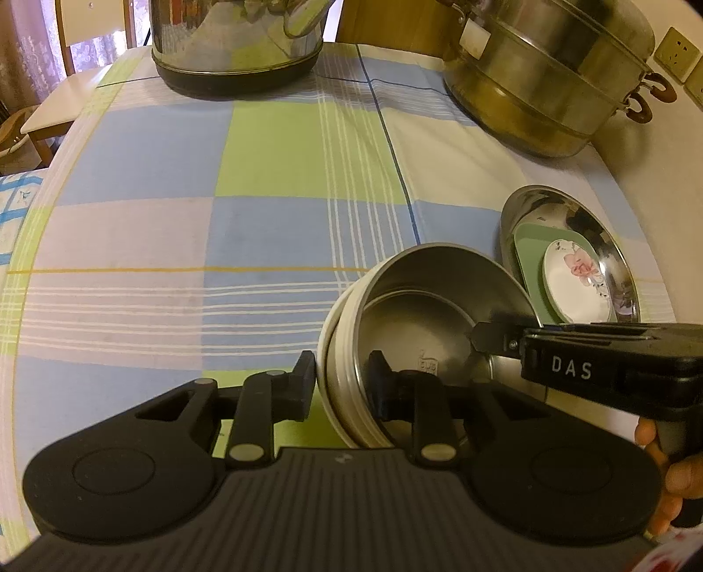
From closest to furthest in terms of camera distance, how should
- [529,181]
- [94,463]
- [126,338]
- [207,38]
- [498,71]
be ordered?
[94,463] → [126,338] → [207,38] → [498,71] → [529,181]

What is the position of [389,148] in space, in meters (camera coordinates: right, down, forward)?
(0.050, -0.138, 0.325)

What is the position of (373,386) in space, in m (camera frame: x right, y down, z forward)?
(0.011, 0.039, 0.114)

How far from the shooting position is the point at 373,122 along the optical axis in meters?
0.34

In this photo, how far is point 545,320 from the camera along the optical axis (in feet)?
0.83

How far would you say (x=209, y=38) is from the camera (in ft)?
0.81

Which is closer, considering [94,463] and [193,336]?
[94,463]

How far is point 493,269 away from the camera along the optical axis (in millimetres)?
162

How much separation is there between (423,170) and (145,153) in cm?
28.3

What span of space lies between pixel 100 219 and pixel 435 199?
0.31 meters

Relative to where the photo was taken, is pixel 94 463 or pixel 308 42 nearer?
pixel 94 463

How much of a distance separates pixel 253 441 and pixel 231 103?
14.01 inches

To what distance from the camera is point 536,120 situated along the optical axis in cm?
31.2

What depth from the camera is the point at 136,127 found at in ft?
0.91

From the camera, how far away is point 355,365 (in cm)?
11.7

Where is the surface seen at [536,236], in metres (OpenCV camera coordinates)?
(0.198, -0.044, 0.291)

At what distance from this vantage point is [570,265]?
0.28 m

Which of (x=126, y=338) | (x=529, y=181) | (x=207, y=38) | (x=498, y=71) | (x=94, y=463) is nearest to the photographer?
(x=94, y=463)

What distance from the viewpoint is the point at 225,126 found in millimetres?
296

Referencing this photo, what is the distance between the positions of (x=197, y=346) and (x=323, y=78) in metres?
0.35

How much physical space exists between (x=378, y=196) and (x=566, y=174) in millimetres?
317

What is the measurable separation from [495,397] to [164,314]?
0.21m

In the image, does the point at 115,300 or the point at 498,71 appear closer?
the point at 115,300
